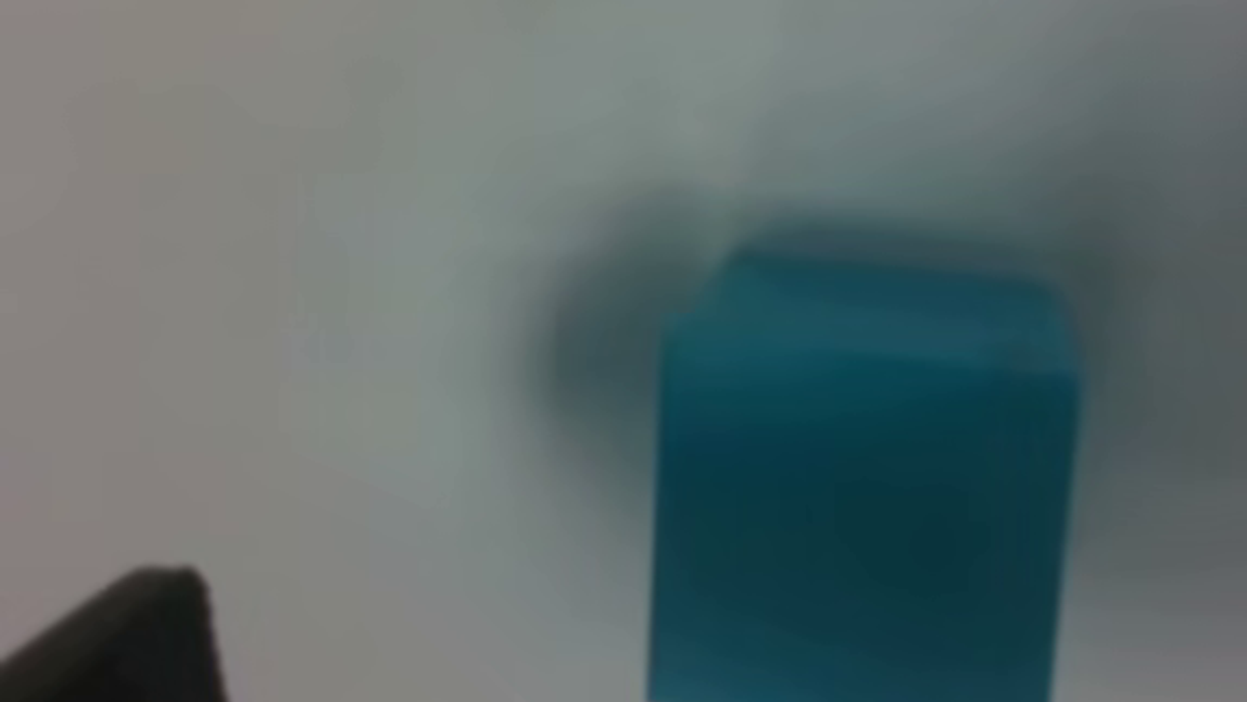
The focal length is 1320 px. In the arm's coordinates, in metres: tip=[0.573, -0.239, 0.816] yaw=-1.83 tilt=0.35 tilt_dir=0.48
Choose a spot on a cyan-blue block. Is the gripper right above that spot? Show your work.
Cyan-blue block: pixel (872, 420)
Going straight down, the gripper lands at: (746, 569)
Offset right in the image ≈ 0.011 m
Offset up in the image ≈ 0.015 m
Image right, in the arm's axes = (cos(yaw), sin(yaw)) = (cos(-1.83), sin(-1.83)) = (-0.256, -0.967)
Image up, in the arm's axes = (-sin(yaw), cos(yaw)) = (0.967, -0.256)
Move = offset right × image right + offset up × image up = 0.011 × (-0.256, -0.967) + 0.015 × (0.967, -0.256) = (0.012, -0.014) m
Target = tip + move = (0.573, -0.239) + (0.012, -0.014) = (0.585, -0.253) m
Distance to move = √(0.012² + (-0.014)²) = 0.018 m
Lined up (within 0.02 m)? 0.018 < 0.02, so yes
